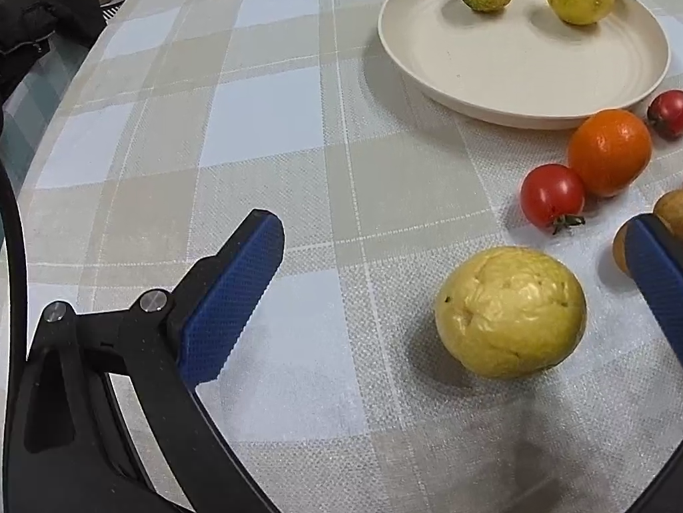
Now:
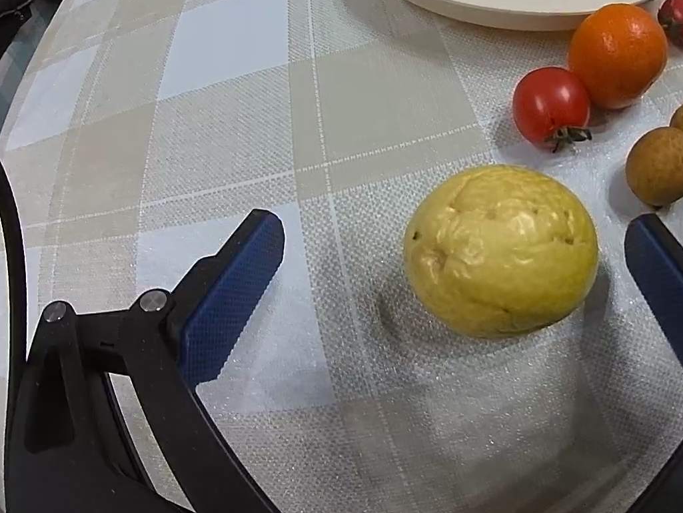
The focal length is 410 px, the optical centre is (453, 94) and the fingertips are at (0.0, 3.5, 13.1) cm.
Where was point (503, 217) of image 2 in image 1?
[516, 287]
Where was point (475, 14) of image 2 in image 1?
[489, 114]
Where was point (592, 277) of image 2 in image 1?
[582, 332]
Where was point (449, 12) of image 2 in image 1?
[466, 111]
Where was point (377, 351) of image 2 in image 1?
[405, 391]
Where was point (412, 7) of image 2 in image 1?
[433, 102]
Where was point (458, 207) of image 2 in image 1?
[481, 279]
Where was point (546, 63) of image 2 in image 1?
[548, 159]
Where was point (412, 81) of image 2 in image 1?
[435, 170]
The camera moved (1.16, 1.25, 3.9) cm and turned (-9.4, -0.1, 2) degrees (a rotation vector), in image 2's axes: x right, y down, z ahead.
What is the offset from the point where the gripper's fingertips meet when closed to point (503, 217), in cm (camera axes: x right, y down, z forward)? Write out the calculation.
In image 1: (516, 287)
Lens distortion: too large to triangulate
Depth by eye ≈ 10.9 cm
Right of the camera = (x - centre x) * depth / focal length = (503 - 453) * 10.9 / 410 = 1.3 cm
Down from the camera = (y - centre y) * depth / focal length = (217 - 94) * 10.9 / 410 = 3.3 cm
Offset = (right, down, depth) - fingertips = (1.3, 3.3, 10.9) - (0.0, 3.5, 13.1) = (1.3, -0.2, -2.2) cm
Would closing now pinch that exact spot? yes
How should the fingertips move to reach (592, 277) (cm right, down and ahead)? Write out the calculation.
In image 1: (582, 332)
Lens distortion: too large to triangulate
Depth by eye ≈ 11.3 cm
Right of the camera ≈ 4.3 cm
Down from the camera ≈ 5.7 cm
Offset = (right, down, depth) - fingertips = (4.3, 5.7, 11.3) - (0.0, 3.5, 13.1) = (4.3, 2.2, -1.8) cm
Would closing now pinch that exact spot? maybe
